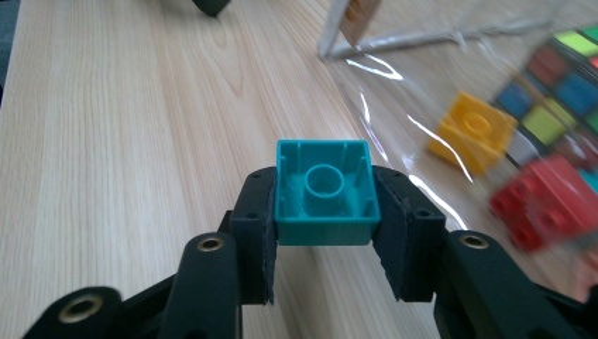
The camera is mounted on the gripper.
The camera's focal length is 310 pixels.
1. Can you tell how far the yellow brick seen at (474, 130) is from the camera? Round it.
6 inches.
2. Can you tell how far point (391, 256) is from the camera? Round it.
3 inches.
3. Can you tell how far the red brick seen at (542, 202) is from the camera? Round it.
5 inches.
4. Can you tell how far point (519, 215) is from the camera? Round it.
5 inches.
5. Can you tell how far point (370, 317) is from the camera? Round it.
5 inches.
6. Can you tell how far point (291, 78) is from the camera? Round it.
8 inches.
